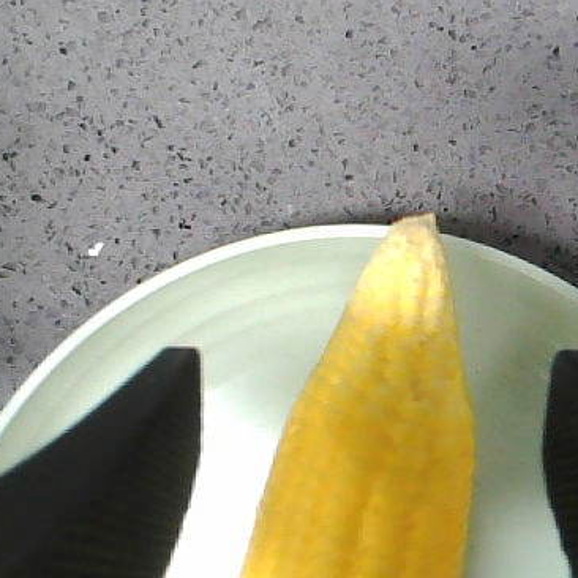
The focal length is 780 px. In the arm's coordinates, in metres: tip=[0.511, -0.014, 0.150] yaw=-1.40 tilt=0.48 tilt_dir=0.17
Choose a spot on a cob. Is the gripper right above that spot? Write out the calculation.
Cob: pixel (382, 458)
Where the gripper would land: (377, 388)
Offset right in the image: about 0.001 m
Offset up in the image: about -0.011 m
Image right, in the arm's axes = (cos(yaw), sin(yaw)) = (cos(-1.40), sin(-1.40)) = (0.170, -0.985)
Image up, in the arm's axes = (-sin(yaw), cos(yaw)) = (0.985, 0.170)
Move = offset right * image right + offset up * image up = 0.001 * (0.170, -0.985) + (-0.011) * (0.985, 0.170) = (-0.011, -0.003) m
New position = tip + move = (0.511, -0.014) + (-0.011, -0.003) = (0.500, -0.017) m
Distance to move = sqrt((-0.011)^2 + (-0.003)^2) = 0.011 m
Lined up (within 0.02 m)? 0.011 < 0.02, so yes
